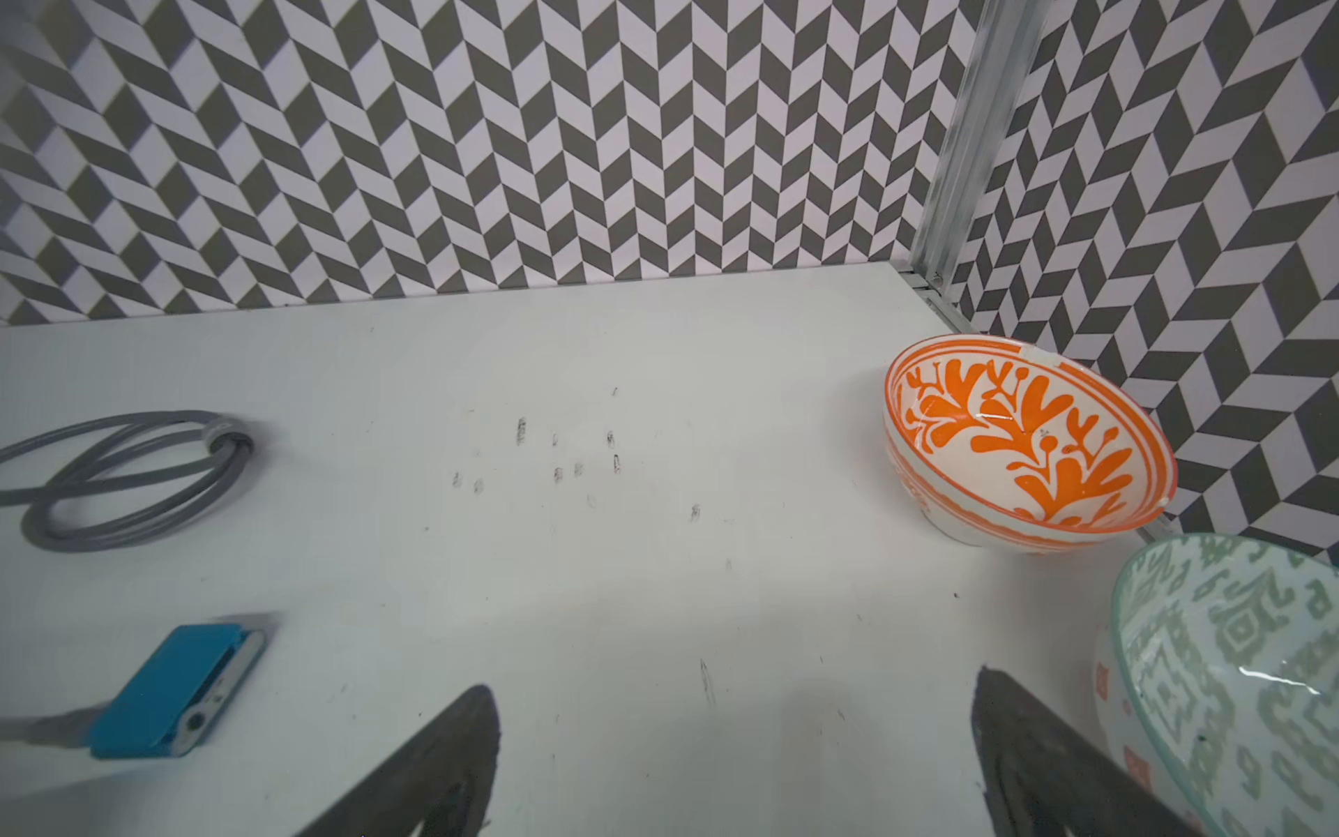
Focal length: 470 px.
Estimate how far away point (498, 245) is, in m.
0.373
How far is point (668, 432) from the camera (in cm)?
28.4
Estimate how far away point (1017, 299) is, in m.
0.368
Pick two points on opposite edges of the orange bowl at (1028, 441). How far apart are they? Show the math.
Real span ≈ 12.7 cm
Edges: (885, 428), (1176, 465)
Span in the image = √((1176 - 885)² + (465 - 428)²) = 293 px
